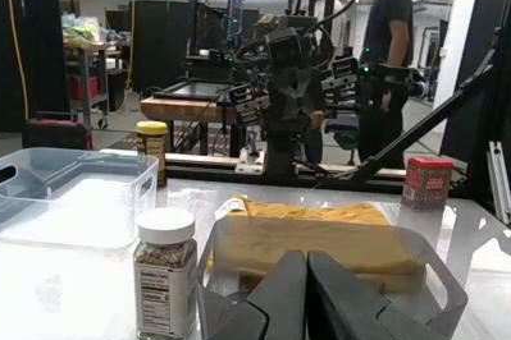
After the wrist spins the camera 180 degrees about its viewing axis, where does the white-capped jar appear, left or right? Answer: Right.
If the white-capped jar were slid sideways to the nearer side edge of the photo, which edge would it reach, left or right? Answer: Left.
